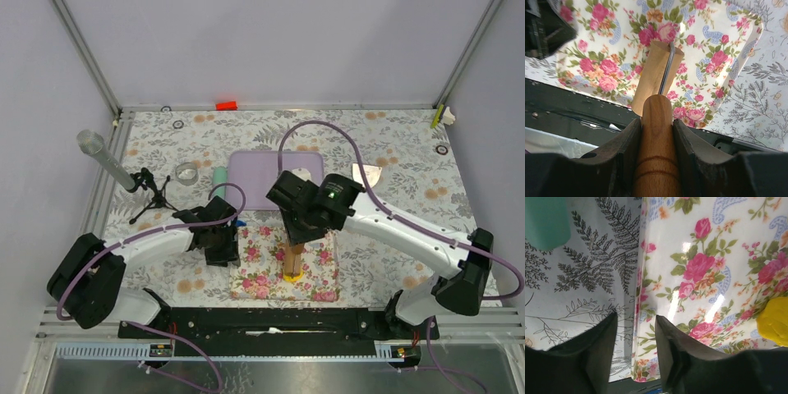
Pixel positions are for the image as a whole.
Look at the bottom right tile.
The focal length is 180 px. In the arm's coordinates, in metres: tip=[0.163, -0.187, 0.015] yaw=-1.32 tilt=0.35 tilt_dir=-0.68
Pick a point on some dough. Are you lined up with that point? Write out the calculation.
Dough: pixel (786, 320)
Spot straight below the gripper: (633, 316)
Offset right in the picture ≈ 0.148 m
Offset up in the picture ≈ -0.017 m
Picture right, in the arm's axes = (cos(yaw), sin(yaw)) = (cos(-1.32), sin(-1.32)) = (0.248, -0.969)
Picture up, in the arm's axes = (-sin(yaw), cos(yaw)) = (0.969, 0.248)
Move = offset right × picture right + offset up × picture up = 0.148 × (0.248, -0.969) + (-0.017) × (0.969, 0.248) = (0.020, -0.148) m
Goal = tip + move = (0.163, -0.187) + (0.020, -0.148) = (0.183, -0.335) m
Length of the move = √(0.020² + (-0.148)²) = 0.149 m
Lined up (within 0.02 m)? 0.149 ≥ 0.02, so no
